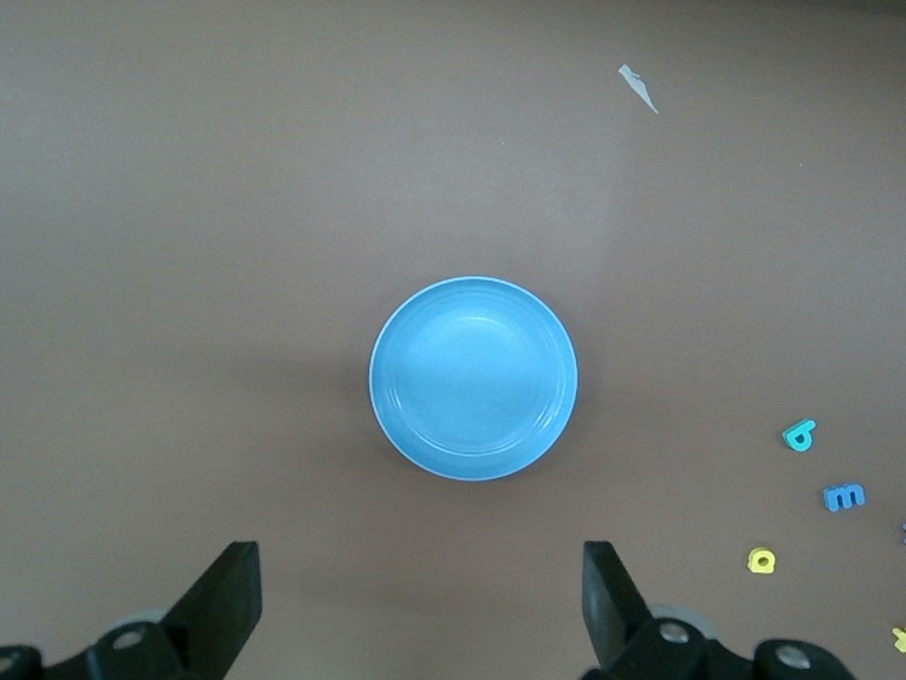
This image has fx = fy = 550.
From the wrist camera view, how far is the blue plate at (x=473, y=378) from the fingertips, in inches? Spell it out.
fifteen inches
